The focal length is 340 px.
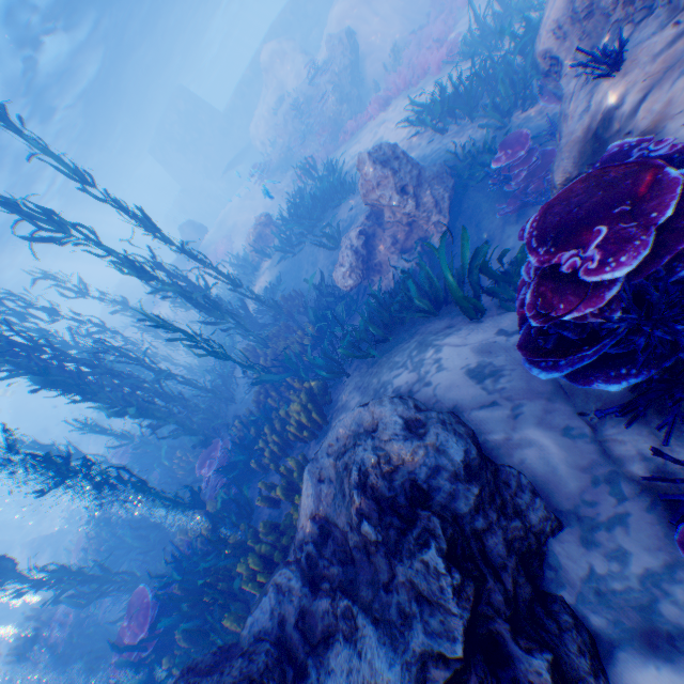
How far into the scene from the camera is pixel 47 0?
14.2m

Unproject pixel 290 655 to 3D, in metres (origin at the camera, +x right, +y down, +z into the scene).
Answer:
(-0.47, 2.83, 3.08)

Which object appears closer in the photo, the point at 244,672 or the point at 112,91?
the point at 244,672

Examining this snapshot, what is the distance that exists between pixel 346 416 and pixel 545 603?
2.68 m

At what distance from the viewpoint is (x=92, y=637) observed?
1025 cm

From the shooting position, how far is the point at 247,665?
2.88m

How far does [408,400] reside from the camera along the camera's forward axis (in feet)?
13.4

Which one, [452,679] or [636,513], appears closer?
[452,679]

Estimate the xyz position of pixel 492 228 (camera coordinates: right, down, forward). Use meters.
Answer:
(3.33, -2.53, 7.59)

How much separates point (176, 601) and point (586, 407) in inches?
267

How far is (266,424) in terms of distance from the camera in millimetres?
8578

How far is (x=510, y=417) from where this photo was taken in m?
3.56

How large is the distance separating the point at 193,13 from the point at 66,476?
4237 cm

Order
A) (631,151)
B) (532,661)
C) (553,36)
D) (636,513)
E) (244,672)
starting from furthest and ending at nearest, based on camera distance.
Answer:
(553,36) → (631,151) → (244,672) → (636,513) → (532,661)

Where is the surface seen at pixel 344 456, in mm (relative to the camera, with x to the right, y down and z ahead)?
(32, 1373, 4086)

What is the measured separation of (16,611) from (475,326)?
89.1 ft

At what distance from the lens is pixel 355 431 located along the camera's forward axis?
4.28 metres

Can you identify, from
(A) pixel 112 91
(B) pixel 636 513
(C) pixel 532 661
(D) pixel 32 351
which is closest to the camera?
(C) pixel 532 661

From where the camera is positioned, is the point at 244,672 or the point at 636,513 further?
the point at 244,672

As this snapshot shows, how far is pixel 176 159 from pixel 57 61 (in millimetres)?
22613

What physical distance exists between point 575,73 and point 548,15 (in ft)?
4.00

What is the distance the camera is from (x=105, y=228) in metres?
56.6

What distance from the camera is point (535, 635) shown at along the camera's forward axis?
243 centimetres
